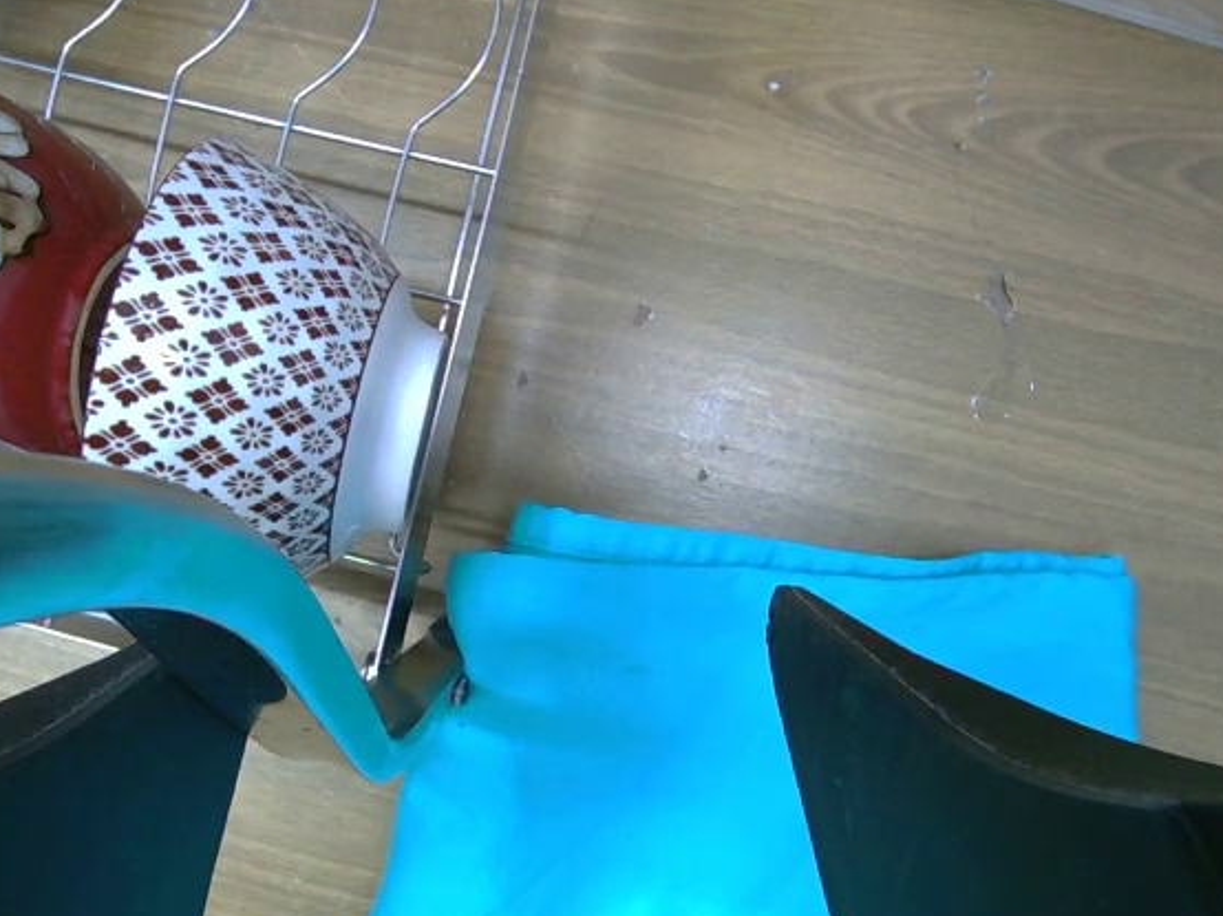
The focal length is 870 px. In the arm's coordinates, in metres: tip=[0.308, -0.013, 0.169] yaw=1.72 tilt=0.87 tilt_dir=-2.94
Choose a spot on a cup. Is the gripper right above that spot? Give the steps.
Cup: pixel (268, 356)
Where the gripper would land: (552, 560)
Error right in the picture ≈ -0.052 m
Error up in the picture ≈ 0.047 m
Picture right, in the arm's axes = (cos(yaw), sin(yaw)) = (cos(1.72), sin(1.72)) = (-0.149, 0.989)
Picture up, in the arm's axes = (-sin(yaw), cos(yaw)) = (-0.989, -0.149)
Move = error right × picture right + error up × picture up = -0.052 × (-0.149, 0.989) + 0.047 × (-0.989, -0.149) = (-0.039, -0.058) m
Goal = tip + move = (0.308, -0.013) + (-0.039, -0.058) = (0.269, -0.071) m
Length of the move = √((-0.039)² + (-0.058)²) = 0.070 m
Lined up (within 0.02 m)? 0.070 ≥ 0.02, so no
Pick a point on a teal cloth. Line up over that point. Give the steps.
Teal cloth: pixel (601, 857)
Where the gripper would land: (552, 560)
Error right in the picture ≈ 0.014 m
Error up in the picture ≈ -0.096 m
Picture right, in the arm's axes = (cos(yaw), sin(yaw)) = (cos(1.72), sin(1.72)) = (-0.149, 0.989)
Picture up, in the arm's axes = (-sin(yaw), cos(yaw)) = (-0.989, -0.149)
Move = error right × picture right + error up × picture up = 0.014 × (-0.149, 0.989) + (-0.096) × (-0.989, -0.149) = (0.093, 0.028) m
Goal = tip + move = (0.308, -0.013) + (0.093, 0.028) = (0.401, 0.015) m
Length of the move = √(0.093² + 0.028²) = 0.097 m
Lined up before the move (within 0.02 m)? 0.097 ≥ 0.02, so no
